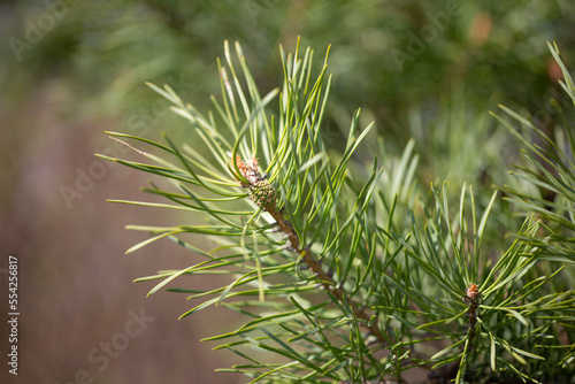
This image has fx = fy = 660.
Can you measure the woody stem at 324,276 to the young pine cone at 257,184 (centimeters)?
about 4 cm

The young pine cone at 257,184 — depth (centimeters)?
about 19 cm

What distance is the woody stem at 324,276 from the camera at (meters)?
about 0.20 m

